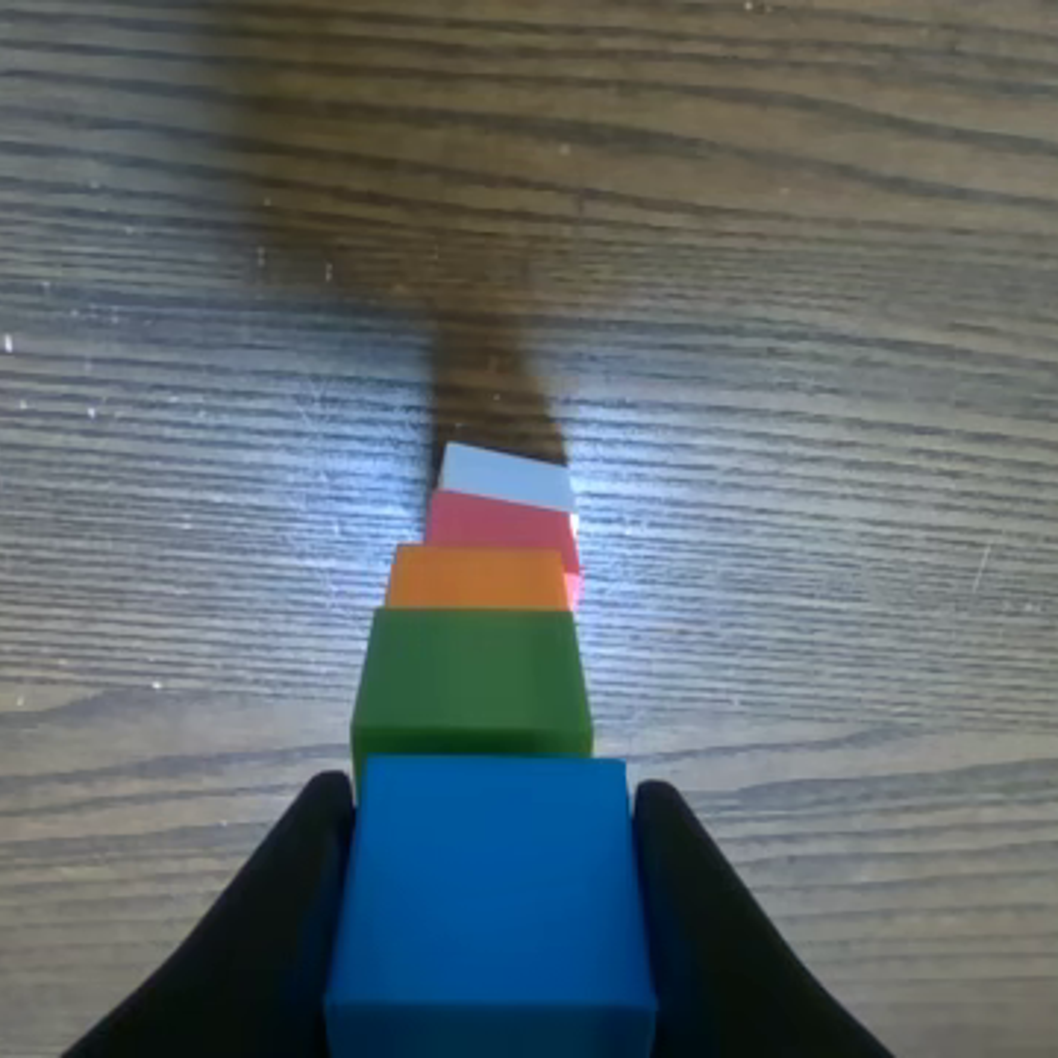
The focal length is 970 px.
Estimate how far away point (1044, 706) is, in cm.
22.3
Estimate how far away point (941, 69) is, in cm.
17.1
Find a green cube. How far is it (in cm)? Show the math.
Position in the image: (474, 671)
Opposite edges: (361, 694), (580, 672)
Apparent size = sqrt((580 - 361)**2 + (694 - 672)**2) = 220 px
Real size ~ 2.5 cm
Distance = focal length * real size / apparent size = 970 * 2.5 / 220 = 11.0 cm
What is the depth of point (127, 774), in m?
0.231
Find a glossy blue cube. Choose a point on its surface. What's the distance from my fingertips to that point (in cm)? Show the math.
Where the fingertips would meet: at (483, 835), depth ~ 9.9 cm
Glossy blue cube: at (489, 938), depth ~ 7.6 cm
Forward = object depth - fingertip depth = 7.6 - 9.9 = -2.3 cm
Right of the fingertips ~ 0.0 cm
Down from the fingertips ~ 0.1 cm
Total distance = sqrt(forward**2 + right**2 + down**2) = sqrt((-2.3)**2 + 0.0**2 + 0.1**2) = 2.3 cm
